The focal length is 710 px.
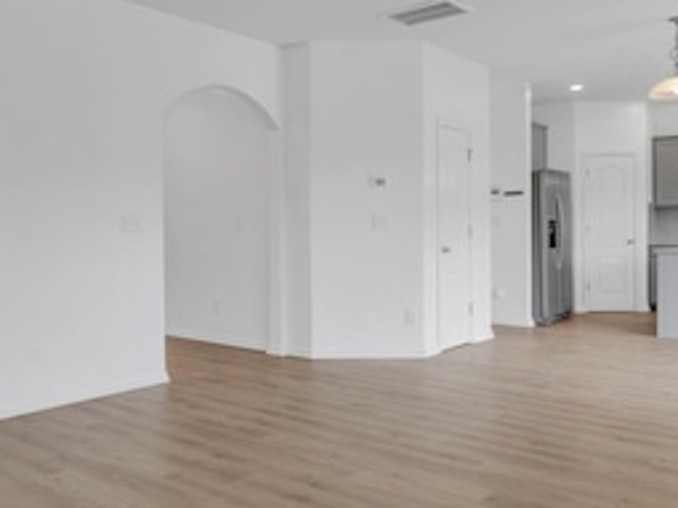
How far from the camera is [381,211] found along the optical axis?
657cm

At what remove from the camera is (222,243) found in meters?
7.16

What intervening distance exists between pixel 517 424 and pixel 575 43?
3908mm

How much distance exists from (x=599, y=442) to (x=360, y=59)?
3.79 m

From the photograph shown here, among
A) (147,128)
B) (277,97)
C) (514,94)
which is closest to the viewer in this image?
(147,128)

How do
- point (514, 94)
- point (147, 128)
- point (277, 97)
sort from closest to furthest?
point (147, 128), point (277, 97), point (514, 94)

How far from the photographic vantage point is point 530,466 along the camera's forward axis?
149 inches

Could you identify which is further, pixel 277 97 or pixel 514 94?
pixel 514 94

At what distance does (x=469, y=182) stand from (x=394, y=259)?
56.9 inches

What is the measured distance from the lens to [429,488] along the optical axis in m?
3.43

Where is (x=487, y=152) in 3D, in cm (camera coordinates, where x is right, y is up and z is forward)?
(152, 111, 802)

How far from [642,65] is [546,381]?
4000 millimetres

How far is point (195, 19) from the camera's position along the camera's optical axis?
551cm

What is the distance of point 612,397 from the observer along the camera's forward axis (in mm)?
5345

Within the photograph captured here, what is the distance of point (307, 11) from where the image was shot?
5456 mm

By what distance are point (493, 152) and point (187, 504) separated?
264 inches

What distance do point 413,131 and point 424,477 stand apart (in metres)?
3.73

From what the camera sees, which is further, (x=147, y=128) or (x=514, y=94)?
(x=514, y=94)

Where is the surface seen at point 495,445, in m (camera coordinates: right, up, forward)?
(0.81, -1.03, 4.13)

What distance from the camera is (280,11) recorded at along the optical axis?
17.7 ft

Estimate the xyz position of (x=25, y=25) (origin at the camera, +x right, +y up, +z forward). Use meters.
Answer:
(-2.02, 1.47, 4.24)

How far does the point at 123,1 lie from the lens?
16.0 ft
